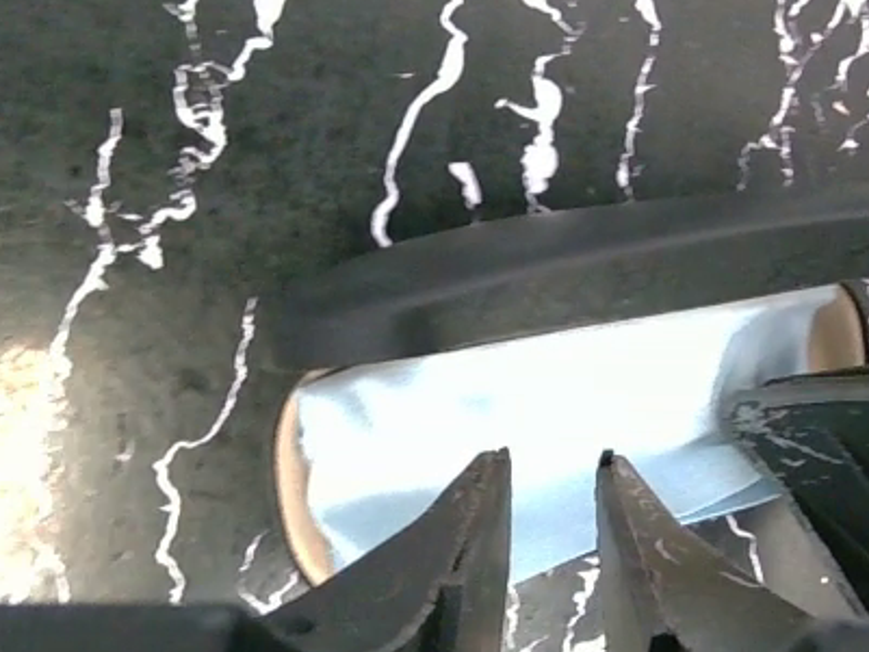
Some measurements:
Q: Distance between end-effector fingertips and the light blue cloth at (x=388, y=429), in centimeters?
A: 5.2cm
